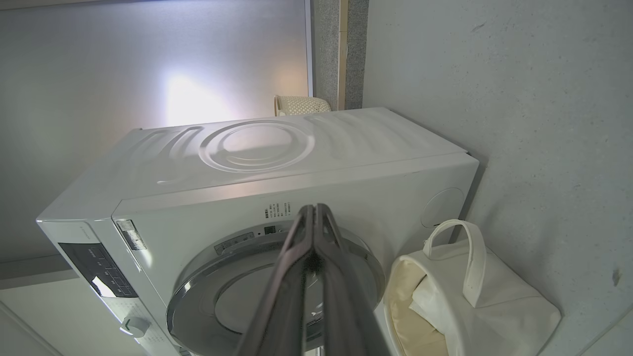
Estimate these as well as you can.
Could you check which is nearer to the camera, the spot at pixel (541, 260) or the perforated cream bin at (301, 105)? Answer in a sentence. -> Looking at the spot at pixel (541, 260) and the perforated cream bin at (301, 105), what sits nearer the lens is the spot at pixel (541, 260).
